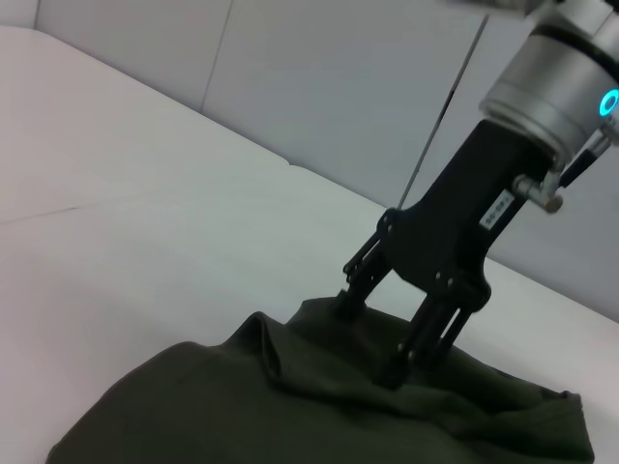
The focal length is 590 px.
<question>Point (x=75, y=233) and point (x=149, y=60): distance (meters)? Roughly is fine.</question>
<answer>0.58 m.</answer>
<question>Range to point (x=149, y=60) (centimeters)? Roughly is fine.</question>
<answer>99 cm.</answer>
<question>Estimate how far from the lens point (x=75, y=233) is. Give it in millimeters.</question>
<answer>493 mm.</answer>
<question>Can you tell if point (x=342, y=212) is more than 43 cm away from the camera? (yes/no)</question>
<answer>Yes.</answer>
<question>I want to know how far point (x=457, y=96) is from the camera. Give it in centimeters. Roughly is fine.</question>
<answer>80 cm.</answer>
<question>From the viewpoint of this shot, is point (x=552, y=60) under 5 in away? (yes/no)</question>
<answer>No.</answer>
